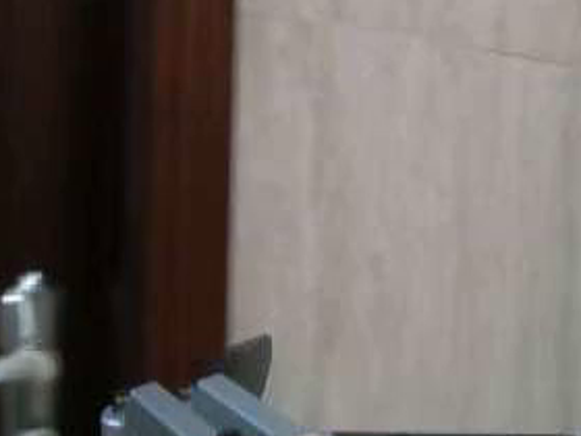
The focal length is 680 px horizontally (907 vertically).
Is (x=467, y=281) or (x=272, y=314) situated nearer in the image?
(x=272, y=314)

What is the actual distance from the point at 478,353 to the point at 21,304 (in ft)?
1.356

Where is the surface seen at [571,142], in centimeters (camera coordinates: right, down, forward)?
(31.8, -6.3, 72.3)

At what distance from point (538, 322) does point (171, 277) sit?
404 mm

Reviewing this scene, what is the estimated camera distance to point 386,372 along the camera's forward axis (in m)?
0.628

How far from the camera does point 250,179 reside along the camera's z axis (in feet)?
1.860

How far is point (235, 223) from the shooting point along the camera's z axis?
0.563 m

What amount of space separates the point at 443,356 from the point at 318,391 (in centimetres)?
13.6

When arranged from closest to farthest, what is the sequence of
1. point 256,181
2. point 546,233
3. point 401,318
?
point 256,181
point 401,318
point 546,233

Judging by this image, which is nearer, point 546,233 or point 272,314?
point 272,314

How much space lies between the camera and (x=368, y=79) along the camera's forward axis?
0.609 metres

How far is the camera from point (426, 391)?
64.8 cm

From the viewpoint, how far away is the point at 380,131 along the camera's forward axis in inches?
24.30

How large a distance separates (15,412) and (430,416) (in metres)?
0.356

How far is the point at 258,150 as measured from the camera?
1.869ft

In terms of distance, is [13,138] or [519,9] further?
[519,9]

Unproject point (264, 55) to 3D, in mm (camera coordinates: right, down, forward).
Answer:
(-20, -103, 568)

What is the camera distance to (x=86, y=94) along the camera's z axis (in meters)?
0.596

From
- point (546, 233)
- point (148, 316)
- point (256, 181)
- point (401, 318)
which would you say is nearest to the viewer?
point (148, 316)

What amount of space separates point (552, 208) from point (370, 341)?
25.1 centimetres

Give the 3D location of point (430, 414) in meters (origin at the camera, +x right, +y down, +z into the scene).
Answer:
(0.137, 0.142, 0.654)

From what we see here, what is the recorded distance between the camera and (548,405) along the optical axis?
72.0 centimetres

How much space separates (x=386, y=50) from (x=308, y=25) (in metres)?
0.082
